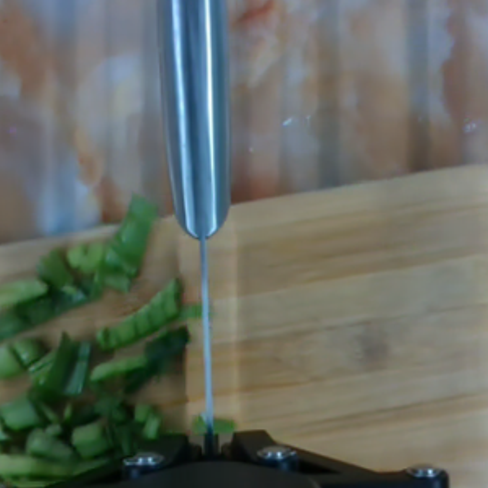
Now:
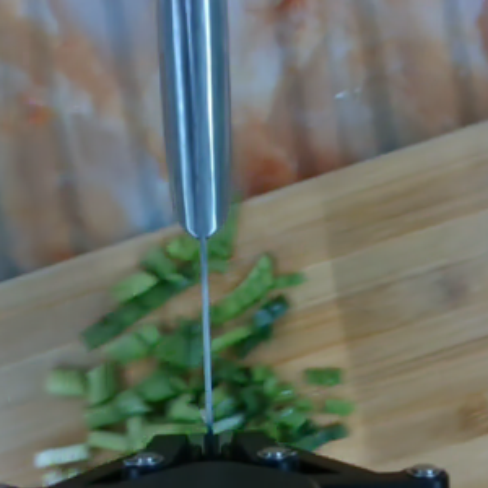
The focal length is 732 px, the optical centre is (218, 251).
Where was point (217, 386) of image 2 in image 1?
[92, 420]
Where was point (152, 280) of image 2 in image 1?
[42, 289]
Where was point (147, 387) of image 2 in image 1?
[10, 412]
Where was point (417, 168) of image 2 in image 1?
[354, 209]
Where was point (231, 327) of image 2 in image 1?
[121, 356]
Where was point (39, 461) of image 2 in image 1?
out of view
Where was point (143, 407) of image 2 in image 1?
[2, 434]
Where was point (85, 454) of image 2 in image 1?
out of view
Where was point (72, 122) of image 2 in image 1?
out of view
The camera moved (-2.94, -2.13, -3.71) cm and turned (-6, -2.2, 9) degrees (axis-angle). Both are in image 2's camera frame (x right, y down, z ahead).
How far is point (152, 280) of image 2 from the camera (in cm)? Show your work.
In image 1: (42, 289)
Lens distortion: small
With the camera's turn undone = (42, 289) rotated by (6, 2.2, -9) degrees = (74, 237)
Disparity in x = 74 - 152 = -78 px
Pixels from centre = 74 - 218 = -144 px
Depth = (focal length * move right - pixels from centre * move ahead) / disparity = (732 * (-2.94) - (-144) * (-3.71)) / (-78) = (-2152.08 - 534.24) / (-78) = -2686.32 / (-78) = 34.4 cm
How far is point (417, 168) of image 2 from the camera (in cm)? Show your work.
In image 1: (354, 209)
Lens distortion: small
With the camera's turn undone = (354, 209) rotated by (6, 2.2, -9) degrees = (371, 107)
Disparity in y = 107 - 168 = -61 px
Pixels from centre = 107 - 251 = -144 px
Depth = (focal length * move down - pixels from centre * move ahead) / disparity = (732 * (-2.13) - (-144) * (-3.71)) / (-61) = (-1559.16 - 534.24) / (-61) = -2093.4 / (-61) = 34.3 cm
